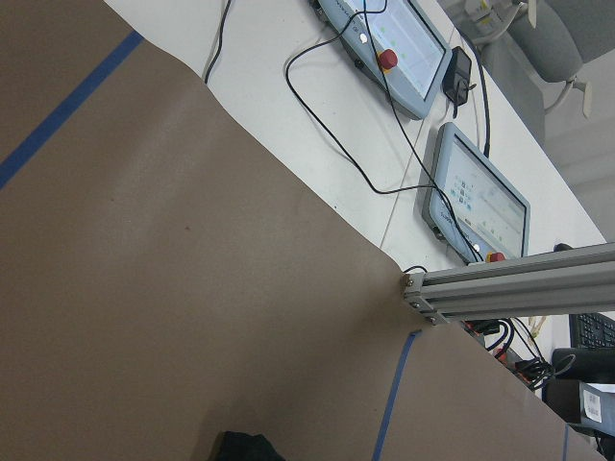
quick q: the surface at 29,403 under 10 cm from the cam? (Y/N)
N
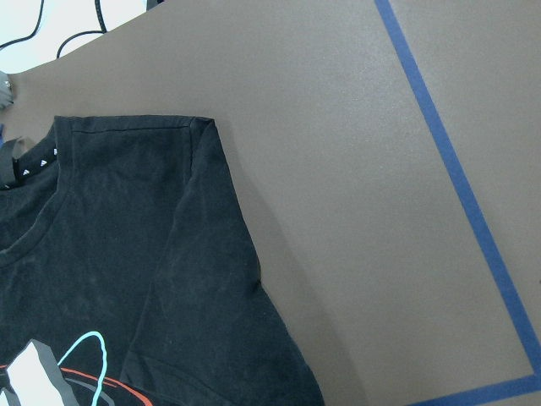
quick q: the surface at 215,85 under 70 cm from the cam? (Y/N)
Y
